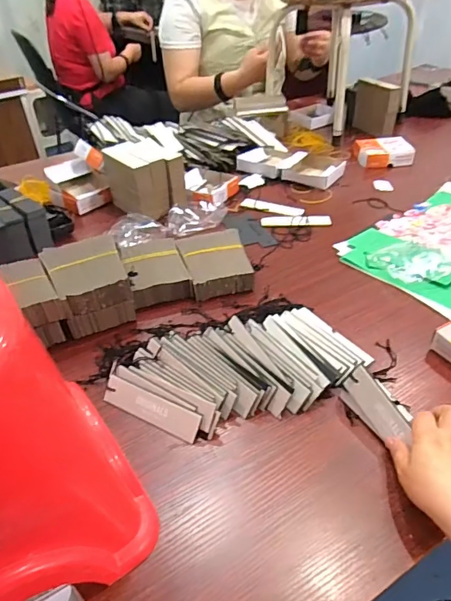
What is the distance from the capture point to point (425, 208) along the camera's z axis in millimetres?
856

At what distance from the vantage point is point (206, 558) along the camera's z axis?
352mm

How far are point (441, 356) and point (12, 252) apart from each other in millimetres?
689

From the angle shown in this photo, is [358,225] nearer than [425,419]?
No

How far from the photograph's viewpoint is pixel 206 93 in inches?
55.80

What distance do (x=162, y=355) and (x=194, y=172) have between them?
57.1cm

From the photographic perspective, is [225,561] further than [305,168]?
No

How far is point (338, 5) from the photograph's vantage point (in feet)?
3.422

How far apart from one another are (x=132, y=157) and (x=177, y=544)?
70.2cm

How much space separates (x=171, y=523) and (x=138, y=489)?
1.72 inches

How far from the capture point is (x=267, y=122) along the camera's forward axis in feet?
3.995

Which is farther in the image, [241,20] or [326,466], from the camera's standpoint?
[241,20]

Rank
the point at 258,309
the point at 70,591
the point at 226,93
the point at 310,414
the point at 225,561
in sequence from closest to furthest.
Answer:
the point at 70,591 < the point at 225,561 < the point at 310,414 < the point at 258,309 < the point at 226,93

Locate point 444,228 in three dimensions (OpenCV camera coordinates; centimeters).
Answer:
(37.7, -11.8, 78.1)

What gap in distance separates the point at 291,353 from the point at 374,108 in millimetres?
919

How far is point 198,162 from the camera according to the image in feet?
3.235

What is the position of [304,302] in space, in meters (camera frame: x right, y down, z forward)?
(0.116, 0.006, 0.646)

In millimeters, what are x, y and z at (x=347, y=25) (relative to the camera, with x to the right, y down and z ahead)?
(264, -588, 1055)

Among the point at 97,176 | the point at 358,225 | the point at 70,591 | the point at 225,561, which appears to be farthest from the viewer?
the point at 97,176

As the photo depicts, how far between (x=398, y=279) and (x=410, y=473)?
1.222 feet

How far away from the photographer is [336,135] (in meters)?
1.175

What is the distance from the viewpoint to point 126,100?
2.352 m

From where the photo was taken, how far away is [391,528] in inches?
14.40
